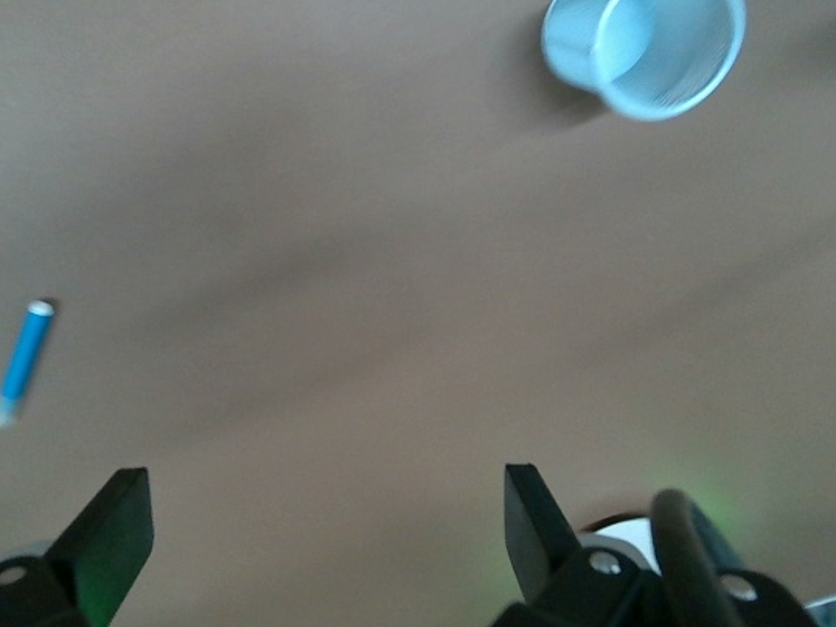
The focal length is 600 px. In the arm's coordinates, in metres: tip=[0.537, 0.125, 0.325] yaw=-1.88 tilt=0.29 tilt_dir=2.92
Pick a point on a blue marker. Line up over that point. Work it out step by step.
Blue marker: at (41, 311)
Where the gripper would land: (336, 165)
Error right in the image ≈ -0.248 m
Error up in the image ≈ -0.114 m
Image right, in the arm's axes = (cos(yaw), sin(yaw)) = (cos(-1.88), sin(-1.88)) = (-0.304, -0.953)
Image up, in the arm's axes = (-sin(yaw), cos(yaw)) = (0.953, -0.304)
Move = error right × image right + error up × image up = -0.248 × (-0.304, -0.953) + (-0.114) × (0.953, -0.304) = (-0.033, 0.271) m
Target = tip + move = (0.537, 0.125) + (-0.033, 0.271) = (0.504, 0.396) m
Length of the move = √((-0.033)² + 0.271²) = 0.273 m
Already lined up (within 0.02 m)? 0.273 ≥ 0.02, so no
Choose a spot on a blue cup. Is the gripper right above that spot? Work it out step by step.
Blue cup: at (645, 36)
Where the gripper would land: (336, 165)
Error right in the image ≈ 0.227 m
Error up in the image ≈ 0.092 m
Image right, in the arm's axes = (cos(yaw), sin(yaw)) = (cos(-1.88), sin(-1.88)) = (-0.304, -0.953)
Image up, in the arm's axes = (-sin(yaw), cos(yaw)) = (0.953, -0.304)
Move = error right × image right + error up × image up = 0.227 × (-0.304, -0.953) + 0.092 × (0.953, -0.304) = (0.019, -0.244) m
Target = tip + move = (0.537, 0.125) + (0.019, -0.244) = (0.556, -0.119) m
Length of the move = √(0.019² + (-0.244)²) = 0.245 m
Lined up (within 0.02 m)? 0.245 ≥ 0.02, so no
